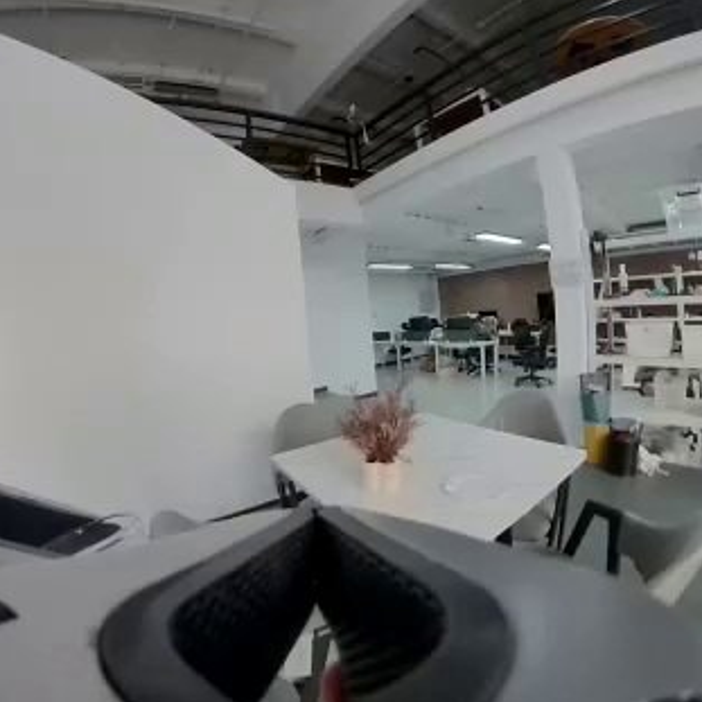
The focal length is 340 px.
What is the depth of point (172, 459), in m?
1.495
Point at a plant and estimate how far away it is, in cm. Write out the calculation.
Location: (380, 430)
Opposite edges: (357, 448), (408, 403)
Size in the image = sqrt((408 - 357)^2 + (448 - 403)^2) = 68 px
Actual size: about 16.0 cm
Depth = focal length * actual size / size in the image = 340 * 16.0 / 68 = 80.0 cm
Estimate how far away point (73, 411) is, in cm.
124.0
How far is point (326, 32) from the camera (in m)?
4.052
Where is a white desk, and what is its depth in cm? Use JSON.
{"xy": [466, 472], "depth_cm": 82.6}
